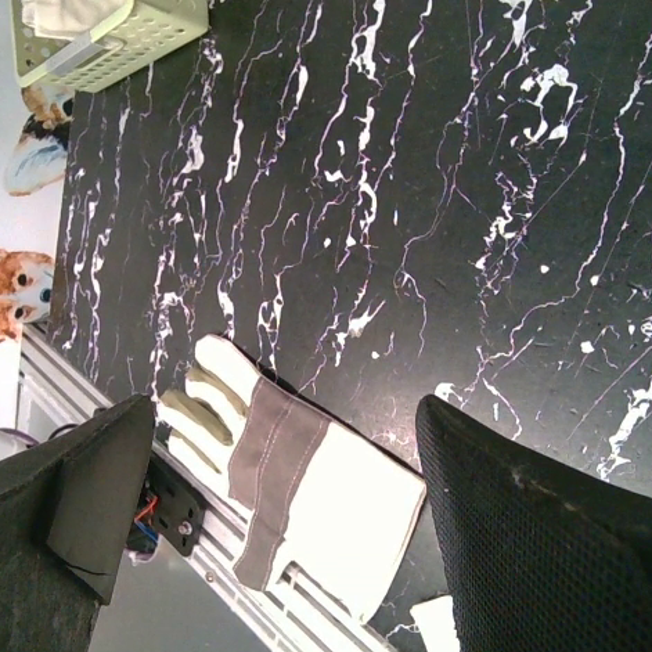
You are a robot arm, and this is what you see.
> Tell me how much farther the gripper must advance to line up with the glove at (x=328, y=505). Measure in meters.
0.085 m
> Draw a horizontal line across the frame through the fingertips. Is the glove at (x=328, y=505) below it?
Yes
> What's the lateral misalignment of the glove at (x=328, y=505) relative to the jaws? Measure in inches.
Right 1.1 in
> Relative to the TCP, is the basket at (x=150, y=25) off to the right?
No
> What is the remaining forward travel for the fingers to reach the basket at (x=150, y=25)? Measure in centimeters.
40.4 cm
